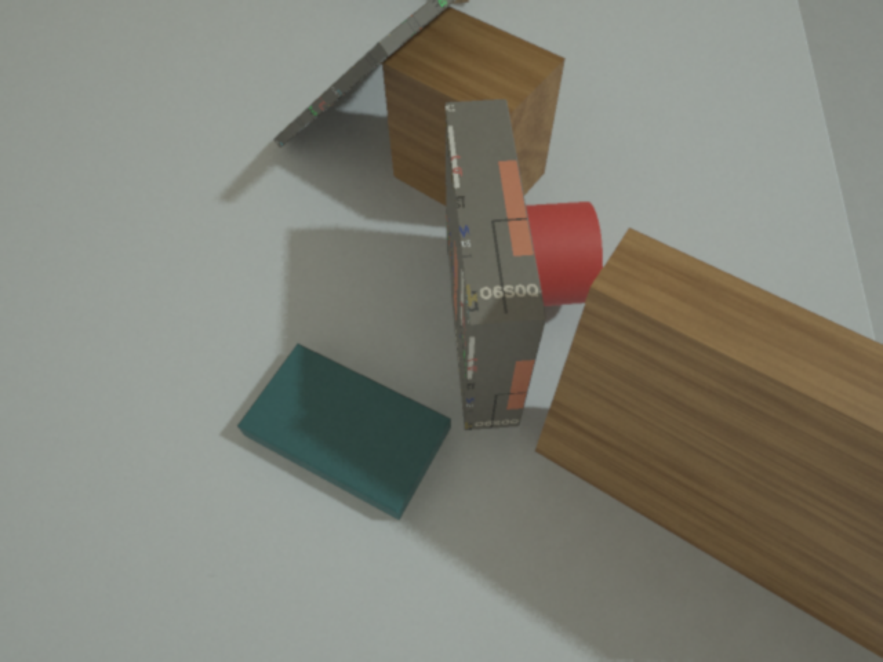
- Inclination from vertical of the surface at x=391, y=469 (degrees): 90
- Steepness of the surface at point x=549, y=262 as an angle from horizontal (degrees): 44
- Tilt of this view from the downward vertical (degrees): 30
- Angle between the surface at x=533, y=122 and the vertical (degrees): 0
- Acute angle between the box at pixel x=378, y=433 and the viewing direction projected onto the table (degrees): 61
